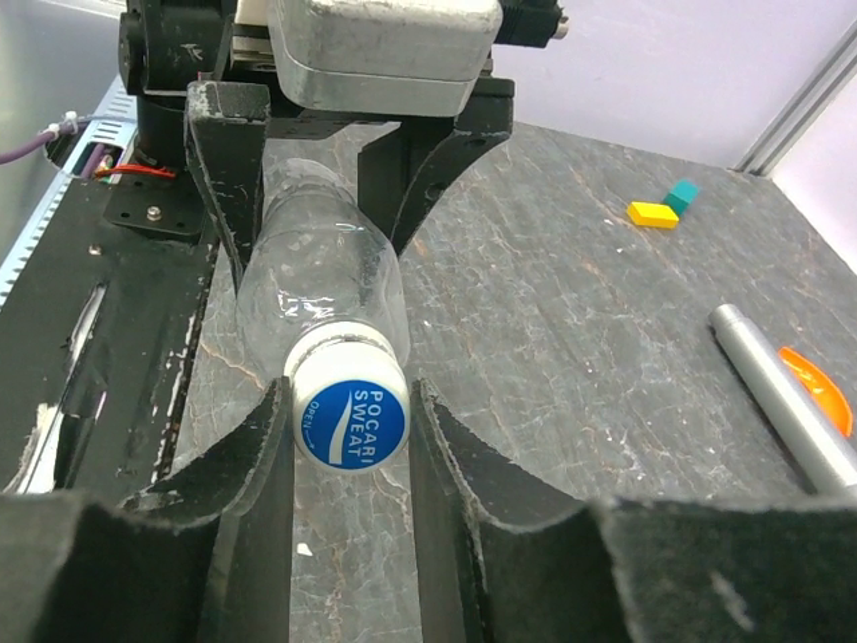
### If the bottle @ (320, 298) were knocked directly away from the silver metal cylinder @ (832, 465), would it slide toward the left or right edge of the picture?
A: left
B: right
A: left

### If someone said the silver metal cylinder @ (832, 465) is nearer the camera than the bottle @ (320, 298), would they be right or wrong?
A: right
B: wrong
B: wrong

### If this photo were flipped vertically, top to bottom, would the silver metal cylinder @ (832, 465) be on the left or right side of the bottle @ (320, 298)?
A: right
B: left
A: right

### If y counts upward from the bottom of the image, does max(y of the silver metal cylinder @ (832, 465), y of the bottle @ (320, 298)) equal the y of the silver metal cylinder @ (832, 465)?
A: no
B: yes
A: no

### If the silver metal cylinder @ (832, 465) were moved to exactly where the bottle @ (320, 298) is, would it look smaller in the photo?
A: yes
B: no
B: no

